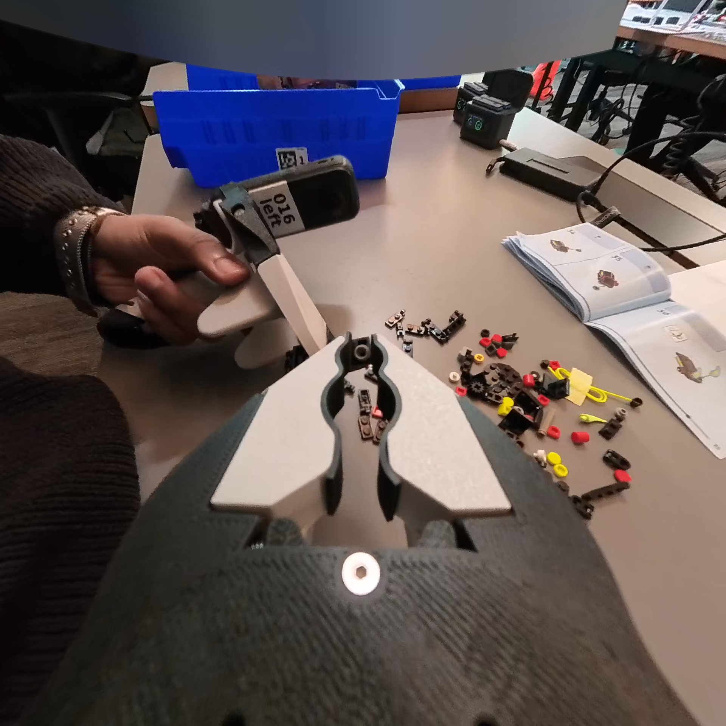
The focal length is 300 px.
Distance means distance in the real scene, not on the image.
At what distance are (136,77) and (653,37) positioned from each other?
1.878 metres

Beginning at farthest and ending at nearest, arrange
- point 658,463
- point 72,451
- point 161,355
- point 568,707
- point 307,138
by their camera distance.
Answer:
point 307,138, point 161,355, point 658,463, point 72,451, point 568,707

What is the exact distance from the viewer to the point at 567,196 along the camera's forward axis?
0.418m

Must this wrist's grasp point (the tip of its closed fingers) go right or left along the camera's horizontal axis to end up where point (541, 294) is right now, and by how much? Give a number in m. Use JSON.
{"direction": "right", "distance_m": 0.179}

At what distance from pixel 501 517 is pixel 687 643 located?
19.3 centimetres

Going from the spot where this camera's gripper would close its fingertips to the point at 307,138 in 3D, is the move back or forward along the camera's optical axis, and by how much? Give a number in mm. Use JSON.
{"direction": "forward", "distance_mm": 232}

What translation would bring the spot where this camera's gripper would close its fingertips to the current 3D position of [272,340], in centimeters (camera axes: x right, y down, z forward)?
(-5.8, 0.0, 4.2)

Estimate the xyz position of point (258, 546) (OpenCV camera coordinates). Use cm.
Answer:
(-2.1, 3.6, 6.0)

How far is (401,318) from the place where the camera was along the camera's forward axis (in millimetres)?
276

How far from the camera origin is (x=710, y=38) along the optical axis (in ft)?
3.679

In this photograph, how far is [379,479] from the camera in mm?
78

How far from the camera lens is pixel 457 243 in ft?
1.167

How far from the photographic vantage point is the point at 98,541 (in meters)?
0.156

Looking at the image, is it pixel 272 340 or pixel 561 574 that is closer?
pixel 561 574

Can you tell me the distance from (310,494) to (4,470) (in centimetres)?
19.4

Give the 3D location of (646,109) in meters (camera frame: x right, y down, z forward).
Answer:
(1.466, -1.312, 1.574)

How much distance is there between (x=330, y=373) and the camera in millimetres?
104

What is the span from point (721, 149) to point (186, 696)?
319.4 centimetres

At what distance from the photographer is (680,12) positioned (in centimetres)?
123.5

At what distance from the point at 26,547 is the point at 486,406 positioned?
0.264m

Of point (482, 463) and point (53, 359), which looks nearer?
point (482, 463)

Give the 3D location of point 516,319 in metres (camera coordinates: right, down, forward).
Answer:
(0.143, -0.040, 0.284)

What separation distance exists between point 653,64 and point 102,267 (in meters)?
2.133

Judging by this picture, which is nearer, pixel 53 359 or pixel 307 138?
pixel 307 138

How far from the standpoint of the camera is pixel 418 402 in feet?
0.301

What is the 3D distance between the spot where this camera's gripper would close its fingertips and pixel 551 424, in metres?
0.164

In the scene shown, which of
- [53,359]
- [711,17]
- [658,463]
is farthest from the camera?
[711,17]
